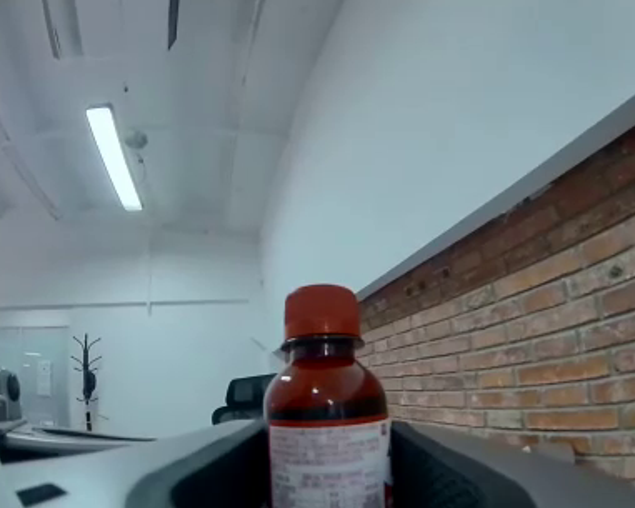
Q: distance from camera to the spot at (114, 263)? Use meters. Return JSON.
A: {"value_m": 2.85}
Q: distance from camera to the spot at (462, 127)? Use meters. Return JSON.
A: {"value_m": 0.56}
Q: distance from camera to the spot at (165, 267)? Use meters. Return JSON.
A: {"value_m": 3.08}
Q: distance from camera to the spot at (429, 507)? Use meters. Return JSON.
A: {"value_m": 0.05}
Q: distance from camera to the spot at (224, 465)? Use meters. Return JSON.
A: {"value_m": 0.05}
Q: distance from camera to the spot at (289, 117)? Use meters. Return JSON.
A: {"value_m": 2.17}
